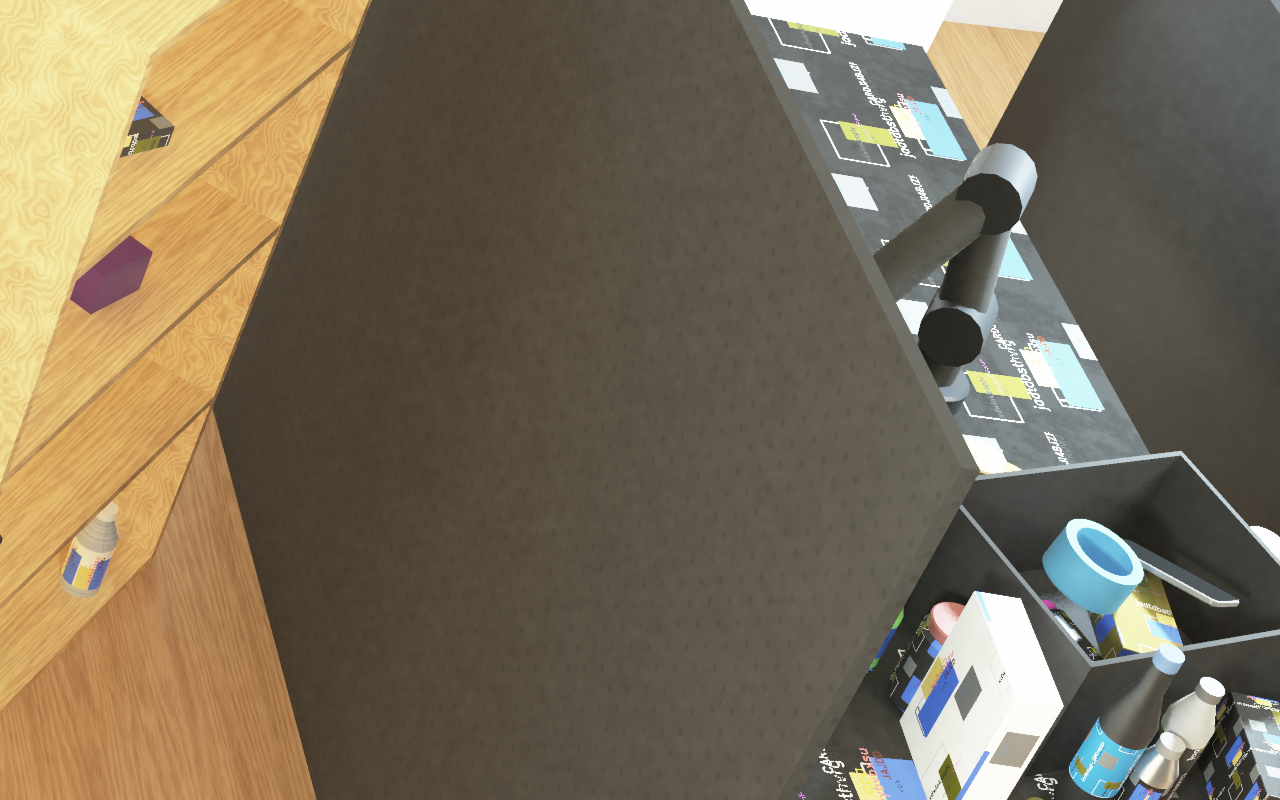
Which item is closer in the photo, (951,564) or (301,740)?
(951,564)

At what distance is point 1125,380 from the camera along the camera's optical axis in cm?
481.3

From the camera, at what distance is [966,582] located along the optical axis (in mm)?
3812

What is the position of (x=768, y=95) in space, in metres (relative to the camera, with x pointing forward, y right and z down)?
(3.614, 0.136, -0.321)

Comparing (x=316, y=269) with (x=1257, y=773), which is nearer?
(x=1257, y=773)

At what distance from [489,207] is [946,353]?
59.5 cm

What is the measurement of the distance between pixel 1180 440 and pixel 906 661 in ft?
3.448

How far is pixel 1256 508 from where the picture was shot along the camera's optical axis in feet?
14.771

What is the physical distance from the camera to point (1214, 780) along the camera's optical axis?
3857 mm

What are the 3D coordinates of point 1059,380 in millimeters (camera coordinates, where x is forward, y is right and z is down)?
(4445, 544, -25)

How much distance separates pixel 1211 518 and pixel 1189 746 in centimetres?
39.5

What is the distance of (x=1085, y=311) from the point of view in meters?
4.926

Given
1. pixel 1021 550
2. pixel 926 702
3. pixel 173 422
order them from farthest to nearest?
pixel 173 422, pixel 1021 550, pixel 926 702

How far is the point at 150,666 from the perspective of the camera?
4.641 metres

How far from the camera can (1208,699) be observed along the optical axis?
371.7 cm

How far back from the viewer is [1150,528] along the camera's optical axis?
412.4 cm

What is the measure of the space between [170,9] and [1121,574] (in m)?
1.233
